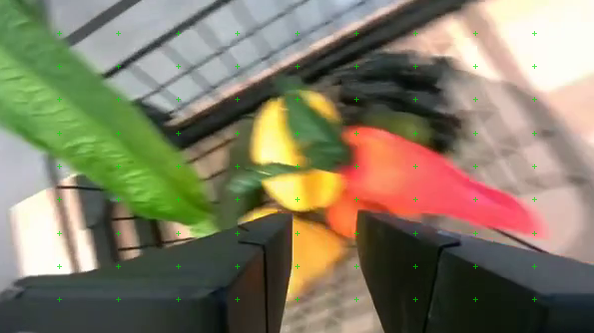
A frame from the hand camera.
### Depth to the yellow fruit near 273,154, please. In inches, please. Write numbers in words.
Ten inches

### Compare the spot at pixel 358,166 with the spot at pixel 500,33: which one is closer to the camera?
The spot at pixel 358,166

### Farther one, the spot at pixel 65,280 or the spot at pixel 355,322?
The spot at pixel 355,322

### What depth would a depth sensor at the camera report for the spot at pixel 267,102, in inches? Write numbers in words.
Twelve inches

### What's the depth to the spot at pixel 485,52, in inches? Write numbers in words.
Eleven inches

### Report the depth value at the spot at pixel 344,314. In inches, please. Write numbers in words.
Eleven inches

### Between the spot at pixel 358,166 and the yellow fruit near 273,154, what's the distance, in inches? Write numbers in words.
Four inches

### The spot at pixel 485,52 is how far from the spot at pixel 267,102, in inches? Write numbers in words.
Eight inches

